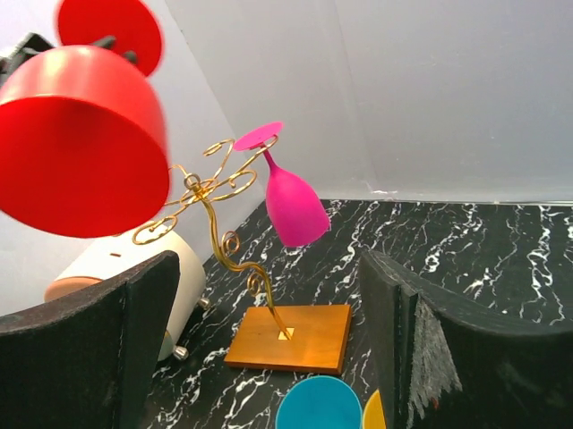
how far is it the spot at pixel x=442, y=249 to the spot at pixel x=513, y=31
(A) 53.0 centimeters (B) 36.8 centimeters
B
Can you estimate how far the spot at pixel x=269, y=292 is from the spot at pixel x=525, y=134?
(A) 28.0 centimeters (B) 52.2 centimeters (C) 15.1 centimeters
B
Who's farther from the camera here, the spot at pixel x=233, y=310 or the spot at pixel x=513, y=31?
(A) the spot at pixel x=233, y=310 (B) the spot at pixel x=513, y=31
A
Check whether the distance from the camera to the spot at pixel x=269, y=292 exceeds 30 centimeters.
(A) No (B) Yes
B
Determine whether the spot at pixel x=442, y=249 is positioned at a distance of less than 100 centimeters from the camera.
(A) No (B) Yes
B
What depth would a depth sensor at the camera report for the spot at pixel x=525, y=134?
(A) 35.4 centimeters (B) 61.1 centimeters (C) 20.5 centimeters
B
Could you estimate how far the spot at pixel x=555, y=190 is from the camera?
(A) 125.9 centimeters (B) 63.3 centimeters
B
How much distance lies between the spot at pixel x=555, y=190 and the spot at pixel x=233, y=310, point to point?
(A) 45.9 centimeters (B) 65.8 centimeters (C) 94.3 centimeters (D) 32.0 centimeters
B
